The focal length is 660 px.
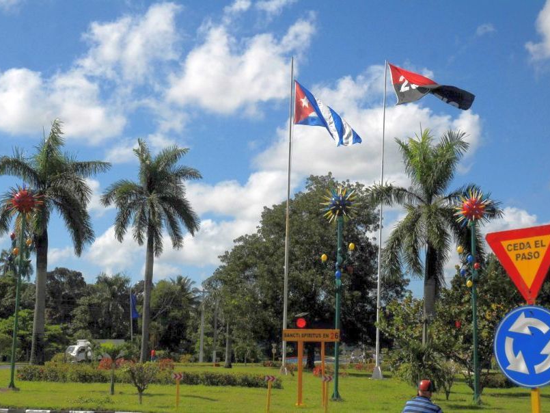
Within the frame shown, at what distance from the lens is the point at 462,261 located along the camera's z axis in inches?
1080

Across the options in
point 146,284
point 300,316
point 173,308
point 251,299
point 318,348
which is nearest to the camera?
point 300,316

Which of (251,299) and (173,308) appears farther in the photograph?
(173,308)

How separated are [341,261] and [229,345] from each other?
92.3 ft

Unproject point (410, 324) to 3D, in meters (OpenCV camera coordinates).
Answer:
(5.55, 4.84, 27.09)

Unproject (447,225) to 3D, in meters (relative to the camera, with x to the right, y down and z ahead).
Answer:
(7.41, 0.84, 28.28)

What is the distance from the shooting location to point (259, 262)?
143 feet

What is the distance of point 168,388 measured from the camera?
2514cm

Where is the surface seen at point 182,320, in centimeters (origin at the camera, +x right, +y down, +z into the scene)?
(-952, 1175, 6823)

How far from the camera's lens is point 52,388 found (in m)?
24.1

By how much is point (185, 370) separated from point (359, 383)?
7879 mm

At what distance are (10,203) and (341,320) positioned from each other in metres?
22.2

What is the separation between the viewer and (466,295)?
27826 mm

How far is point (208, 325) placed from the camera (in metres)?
64.6

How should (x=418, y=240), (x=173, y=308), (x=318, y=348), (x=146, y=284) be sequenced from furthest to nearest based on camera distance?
1. (x=173, y=308)
2. (x=318, y=348)
3. (x=146, y=284)
4. (x=418, y=240)

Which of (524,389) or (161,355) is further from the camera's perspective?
(161,355)

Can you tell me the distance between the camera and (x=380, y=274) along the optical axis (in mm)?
31823

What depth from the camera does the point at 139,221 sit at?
1420 inches

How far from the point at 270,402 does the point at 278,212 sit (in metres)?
25.4

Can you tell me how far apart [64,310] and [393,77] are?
51.3m

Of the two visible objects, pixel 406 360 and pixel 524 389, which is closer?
pixel 406 360

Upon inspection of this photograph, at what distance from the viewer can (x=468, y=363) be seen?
1029 inches

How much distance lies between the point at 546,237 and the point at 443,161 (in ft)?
80.2
